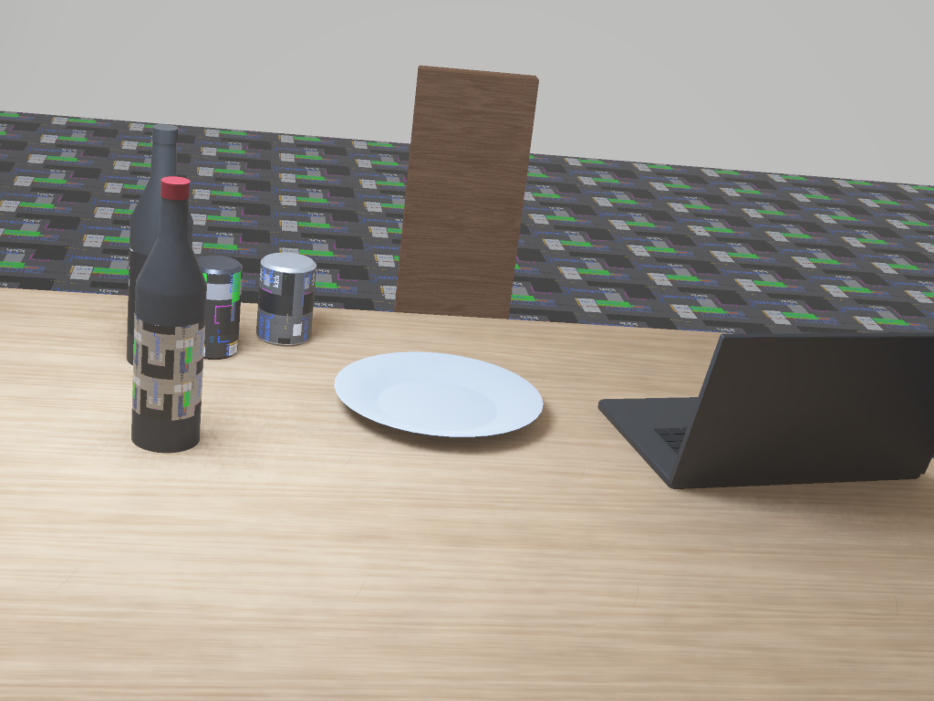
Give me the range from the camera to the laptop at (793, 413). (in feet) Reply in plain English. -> It's roughly 5.4 ft from the lens.
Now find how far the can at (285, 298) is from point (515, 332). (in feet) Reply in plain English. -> Just about 1.2 ft.
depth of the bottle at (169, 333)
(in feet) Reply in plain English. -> 5.1 ft or so.
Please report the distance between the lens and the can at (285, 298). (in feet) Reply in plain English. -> Estimated at 6.3 ft.
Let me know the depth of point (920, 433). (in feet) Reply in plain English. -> Its depth is about 5.6 ft.
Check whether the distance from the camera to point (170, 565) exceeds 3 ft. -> Yep
